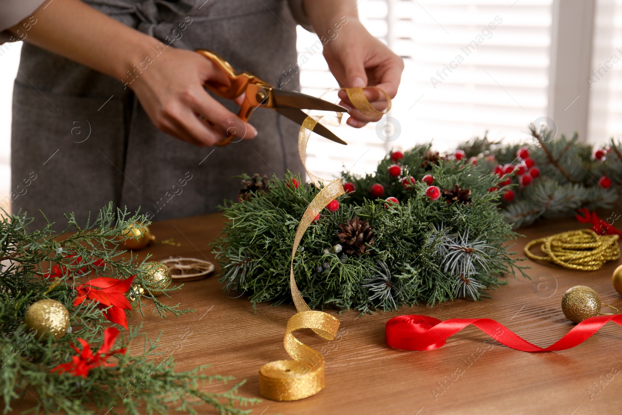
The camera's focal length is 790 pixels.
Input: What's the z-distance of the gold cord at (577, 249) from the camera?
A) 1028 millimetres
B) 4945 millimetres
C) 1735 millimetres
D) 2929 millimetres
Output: A
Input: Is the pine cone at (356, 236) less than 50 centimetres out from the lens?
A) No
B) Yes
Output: A
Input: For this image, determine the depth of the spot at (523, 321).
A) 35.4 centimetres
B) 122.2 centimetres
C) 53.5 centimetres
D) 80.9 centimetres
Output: D
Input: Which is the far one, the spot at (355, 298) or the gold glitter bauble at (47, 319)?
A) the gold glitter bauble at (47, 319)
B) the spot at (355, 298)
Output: B
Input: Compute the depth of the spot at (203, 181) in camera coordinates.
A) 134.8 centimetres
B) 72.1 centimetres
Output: A
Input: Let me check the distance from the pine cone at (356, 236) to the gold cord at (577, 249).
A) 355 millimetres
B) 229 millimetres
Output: A
